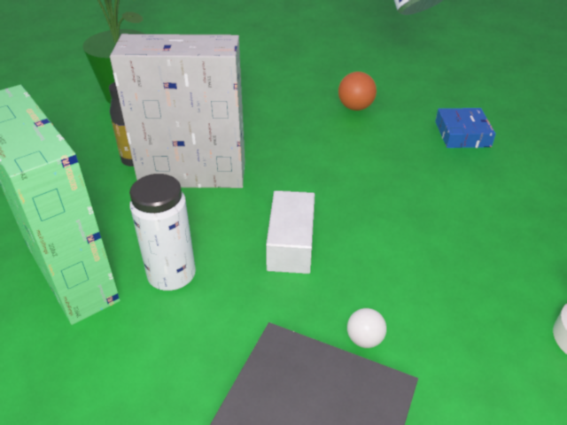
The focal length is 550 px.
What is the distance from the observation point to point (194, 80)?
27.62 inches

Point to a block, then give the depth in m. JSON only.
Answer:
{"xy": [291, 232], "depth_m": 0.682}

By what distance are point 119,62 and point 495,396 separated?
58.1 cm

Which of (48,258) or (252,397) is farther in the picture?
(48,258)

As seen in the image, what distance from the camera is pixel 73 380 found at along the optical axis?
0.581 metres

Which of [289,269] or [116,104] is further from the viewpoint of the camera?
[116,104]

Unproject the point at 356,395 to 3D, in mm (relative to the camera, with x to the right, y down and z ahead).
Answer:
(66, 165, 496)

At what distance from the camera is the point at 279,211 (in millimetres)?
711

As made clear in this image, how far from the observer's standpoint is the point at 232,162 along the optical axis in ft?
2.589

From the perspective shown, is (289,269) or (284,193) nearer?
(289,269)

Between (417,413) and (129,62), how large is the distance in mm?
527

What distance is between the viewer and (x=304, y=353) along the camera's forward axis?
1.733 feet

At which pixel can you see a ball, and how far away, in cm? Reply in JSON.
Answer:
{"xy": [357, 91], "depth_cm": 93.8}

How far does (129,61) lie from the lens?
68.5cm

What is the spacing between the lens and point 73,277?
596 millimetres

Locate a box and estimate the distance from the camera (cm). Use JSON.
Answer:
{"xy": [182, 106], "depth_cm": 72.8}

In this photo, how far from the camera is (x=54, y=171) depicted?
511mm

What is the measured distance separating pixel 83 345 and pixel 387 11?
1.057 m

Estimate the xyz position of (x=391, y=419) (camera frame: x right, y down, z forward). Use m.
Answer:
(0.094, 0.181, 0.479)

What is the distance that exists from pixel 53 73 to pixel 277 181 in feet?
1.823
